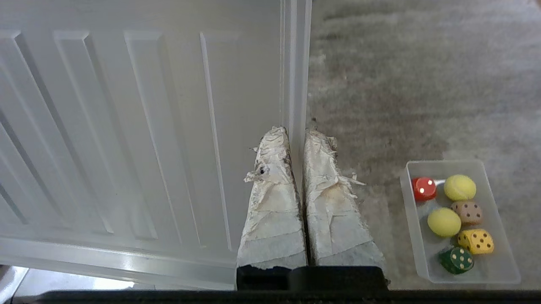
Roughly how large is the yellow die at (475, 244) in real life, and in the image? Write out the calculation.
Actual size ≈ 5.3 cm
Edge pixels: (474, 229), (476, 254)
Size in the image = √((476 - 474)² + (254 - 229)²) = 25 px
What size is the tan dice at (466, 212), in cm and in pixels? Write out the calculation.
Actual size ≈ 5.5 cm
Edge pixels: (466, 200), (468, 225)
Size in the image = √((468 - 466)² + (225 - 200)²) = 25 px
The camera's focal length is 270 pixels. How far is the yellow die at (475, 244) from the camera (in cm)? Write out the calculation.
Depth = focal length × actual size / size in the image = 270 × 5.3 / 25 = 57.2 cm
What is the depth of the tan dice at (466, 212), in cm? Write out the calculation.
Depth = focal length × actual size / size in the image = 270 × 5.5 / 25 = 59.4 cm
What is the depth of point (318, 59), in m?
0.898
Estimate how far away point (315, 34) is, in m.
0.945
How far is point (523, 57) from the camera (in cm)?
84.1
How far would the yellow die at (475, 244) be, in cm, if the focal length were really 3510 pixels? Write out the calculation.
Depth = focal length × actual size / size in the image = 3510 × 5.3 / 25 = 744.1 cm
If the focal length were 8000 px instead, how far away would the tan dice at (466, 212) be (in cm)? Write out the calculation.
Depth = focal length × actual size / size in the image = 8000 × 5.5 / 25 = 1760.0 cm
